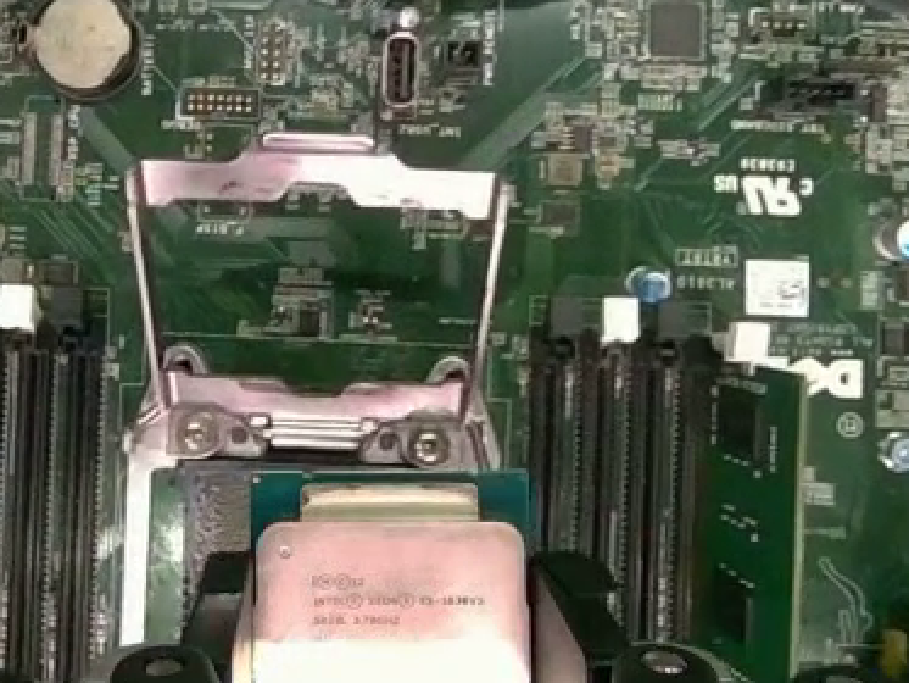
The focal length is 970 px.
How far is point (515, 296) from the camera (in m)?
0.199
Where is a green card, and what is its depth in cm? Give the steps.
Location: (749, 515)
Opposite edges: (741, 667), (757, 373)
Size in the image = sqrt((757 - 741)^2 + (667 - 373)^2) = 294 px
Physical size ≈ 5.4 cm
Depth = focal length * physical size / size in the image = 970 * 5.4 / 294 = 17.8 cm
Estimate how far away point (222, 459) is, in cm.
19.4
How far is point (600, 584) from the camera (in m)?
0.141
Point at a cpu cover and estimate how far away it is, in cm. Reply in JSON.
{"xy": [315, 174], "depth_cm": 19.8}
